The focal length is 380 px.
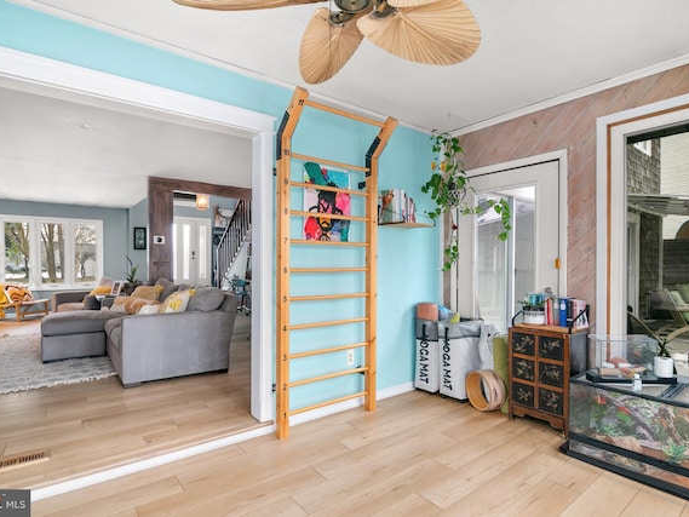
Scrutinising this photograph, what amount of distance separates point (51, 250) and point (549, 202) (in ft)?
32.1

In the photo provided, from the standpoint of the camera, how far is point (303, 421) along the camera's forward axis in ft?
9.38

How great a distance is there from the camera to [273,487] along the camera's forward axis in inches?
79.8

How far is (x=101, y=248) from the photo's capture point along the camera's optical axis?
348 inches

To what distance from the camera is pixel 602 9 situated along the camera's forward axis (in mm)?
1972

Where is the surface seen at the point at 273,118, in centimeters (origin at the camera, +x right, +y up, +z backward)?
(-50, 99, -269)

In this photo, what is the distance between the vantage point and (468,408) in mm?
3152

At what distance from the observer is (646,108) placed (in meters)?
2.60

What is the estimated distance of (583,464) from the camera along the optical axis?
2.31 meters

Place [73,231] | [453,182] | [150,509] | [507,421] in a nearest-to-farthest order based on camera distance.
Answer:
1. [150,509]
2. [507,421]
3. [453,182]
4. [73,231]

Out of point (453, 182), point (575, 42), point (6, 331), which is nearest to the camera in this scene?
point (575, 42)

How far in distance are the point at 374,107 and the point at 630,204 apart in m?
2.02

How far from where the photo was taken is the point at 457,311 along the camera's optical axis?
3.72 meters

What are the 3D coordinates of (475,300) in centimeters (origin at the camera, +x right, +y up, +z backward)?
(122, -40, -361)

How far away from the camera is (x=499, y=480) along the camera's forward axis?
213 centimetres

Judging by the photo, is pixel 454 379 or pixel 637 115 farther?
pixel 454 379

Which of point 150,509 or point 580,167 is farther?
point 580,167

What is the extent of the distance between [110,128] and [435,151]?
3.22m

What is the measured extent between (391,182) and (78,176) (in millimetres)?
5166

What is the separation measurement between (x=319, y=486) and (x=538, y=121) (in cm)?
310

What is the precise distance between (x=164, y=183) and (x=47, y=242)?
4.71 metres

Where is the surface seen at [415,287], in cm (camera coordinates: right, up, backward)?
(68, -28, -368)
